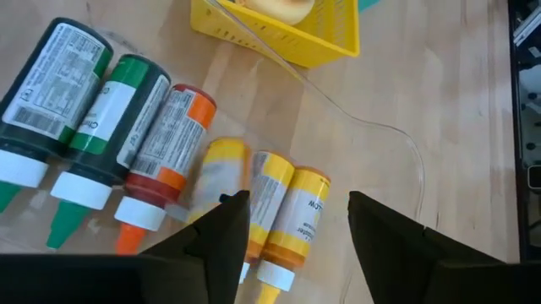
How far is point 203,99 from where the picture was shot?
0.626ft

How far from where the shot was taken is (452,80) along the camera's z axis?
0.444 meters

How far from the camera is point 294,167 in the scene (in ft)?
0.745

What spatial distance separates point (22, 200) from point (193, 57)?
15.5 cm

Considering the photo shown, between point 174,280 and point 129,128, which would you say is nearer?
point 174,280

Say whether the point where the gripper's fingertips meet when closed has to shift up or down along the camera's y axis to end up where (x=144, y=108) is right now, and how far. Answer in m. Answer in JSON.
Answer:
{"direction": "up", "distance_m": 0.049}

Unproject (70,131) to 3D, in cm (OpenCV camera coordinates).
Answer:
(-11.8, -1.4, 15.8)

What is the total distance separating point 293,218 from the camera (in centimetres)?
21.5

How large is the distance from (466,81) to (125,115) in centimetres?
52.8

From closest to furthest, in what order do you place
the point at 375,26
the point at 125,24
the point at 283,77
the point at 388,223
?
the point at 388,223 < the point at 125,24 < the point at 283,77 < the point at 375,26

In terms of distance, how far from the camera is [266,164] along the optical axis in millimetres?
212

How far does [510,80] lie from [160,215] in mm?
716

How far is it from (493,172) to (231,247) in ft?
1.786

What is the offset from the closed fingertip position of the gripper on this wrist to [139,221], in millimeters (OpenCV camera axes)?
(-92, 22, 58)

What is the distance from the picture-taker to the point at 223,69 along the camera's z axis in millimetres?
244

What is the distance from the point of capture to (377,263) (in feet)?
0.266

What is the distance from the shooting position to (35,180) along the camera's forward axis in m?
0.151

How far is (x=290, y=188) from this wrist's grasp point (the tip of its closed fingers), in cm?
11.1

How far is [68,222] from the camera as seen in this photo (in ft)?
0.536

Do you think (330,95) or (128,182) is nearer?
(128,182)

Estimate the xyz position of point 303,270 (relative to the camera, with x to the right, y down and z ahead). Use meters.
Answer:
(0.028, 0.106, 0.250)

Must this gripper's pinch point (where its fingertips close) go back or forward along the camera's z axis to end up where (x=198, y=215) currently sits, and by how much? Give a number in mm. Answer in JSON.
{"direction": "forward", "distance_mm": 73}

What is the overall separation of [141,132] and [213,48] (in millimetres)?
112

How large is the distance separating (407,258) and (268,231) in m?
0.147

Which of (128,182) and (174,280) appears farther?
(128,182)

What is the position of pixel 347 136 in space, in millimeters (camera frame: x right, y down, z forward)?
(84, -21, 307)

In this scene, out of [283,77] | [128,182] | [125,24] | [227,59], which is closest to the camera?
[128,182]
